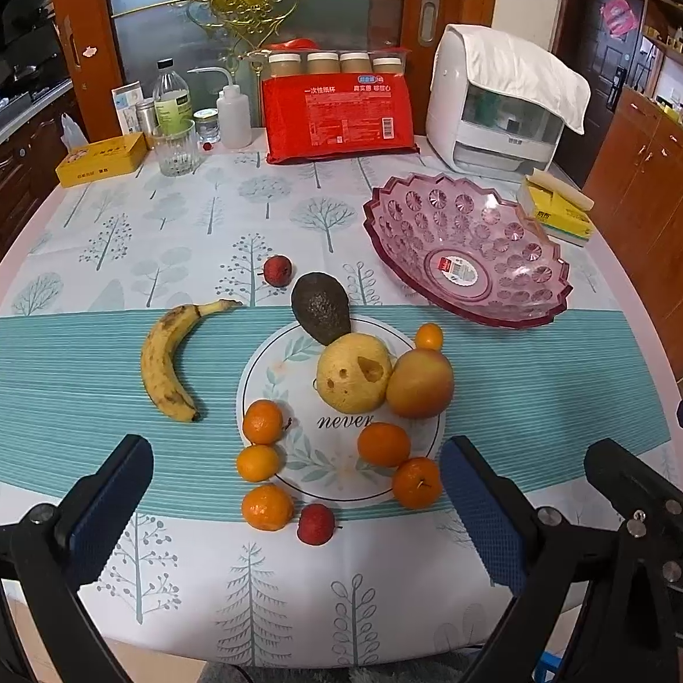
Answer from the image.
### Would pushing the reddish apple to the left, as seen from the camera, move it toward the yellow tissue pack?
No.

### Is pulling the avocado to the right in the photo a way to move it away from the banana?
Yes.

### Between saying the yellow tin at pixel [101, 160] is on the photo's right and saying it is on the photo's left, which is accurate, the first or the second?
The second.

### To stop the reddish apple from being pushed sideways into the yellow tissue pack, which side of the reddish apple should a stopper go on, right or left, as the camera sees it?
Right.

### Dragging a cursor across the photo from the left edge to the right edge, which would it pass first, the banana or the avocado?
The banana.

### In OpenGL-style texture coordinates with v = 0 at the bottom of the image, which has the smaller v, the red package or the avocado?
The avocado.

